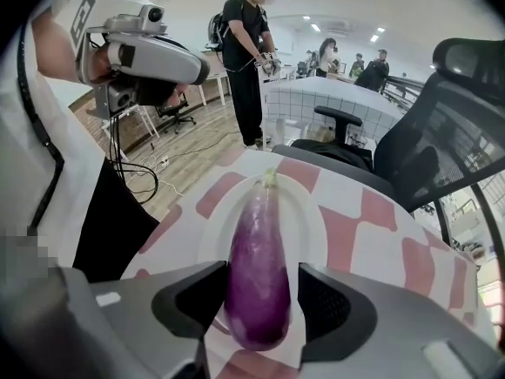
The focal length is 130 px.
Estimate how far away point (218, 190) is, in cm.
19.0
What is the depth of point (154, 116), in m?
2.013
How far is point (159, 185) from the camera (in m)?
1.270
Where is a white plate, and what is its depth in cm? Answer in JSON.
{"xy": [302, 226], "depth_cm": 14.6}
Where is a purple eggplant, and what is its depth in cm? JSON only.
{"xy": [258, 295], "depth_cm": 6.8}
